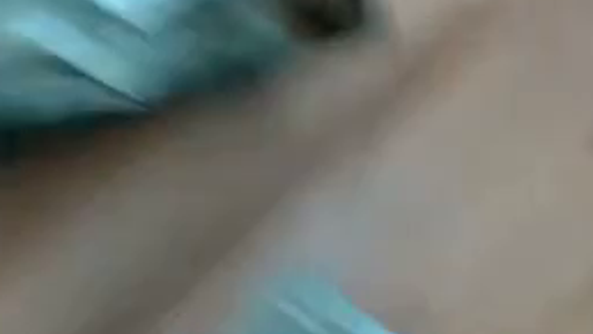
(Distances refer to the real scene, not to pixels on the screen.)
The vector from point (x=509, y=192) to point (x=584, y=74) has a length of 5.9 centimeters.
Along the camera's viewing axis, point (x=509, y=192) is 26.8 centimeters out.
Straight-line distance, point (x=10, y=93) to point (x=63, y=169): 3.7 centimeters.
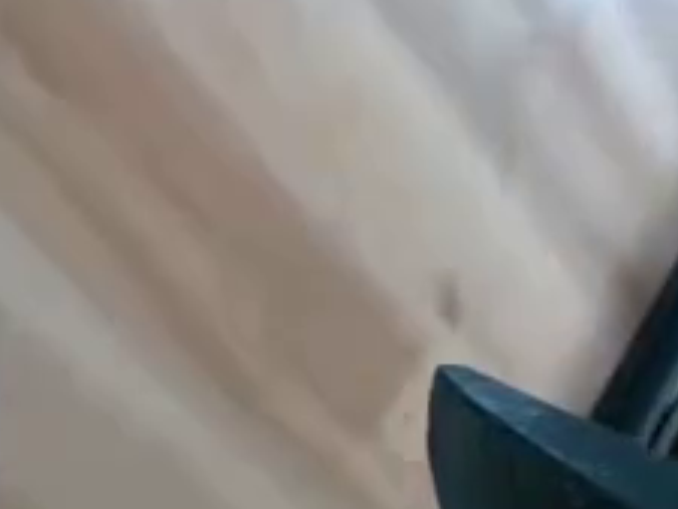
The vector from point (x=79, y=242) to point (x=272, y=46) has a length of 7.9 centimeters.
Along the camera's viewing axis, point (x=673, y=371) is 39.1 centimeters out.
Straight-line distance, point (x=673, y=371) to point (x=281, y=73): 19.9 centimeters.
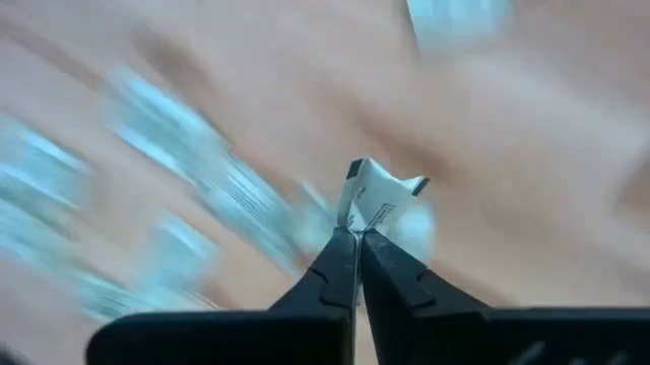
The vector from point (x=474, y=193) to point (x=234, y=297) has a length of 13.4 centimeters.
Along the camera's viewing axis, point (x=234, y=297) is 18.0 centimeters out.
Straight-line distance, point (x=429, y=251) to point (x=45, y=301): 25.2 centimeters.
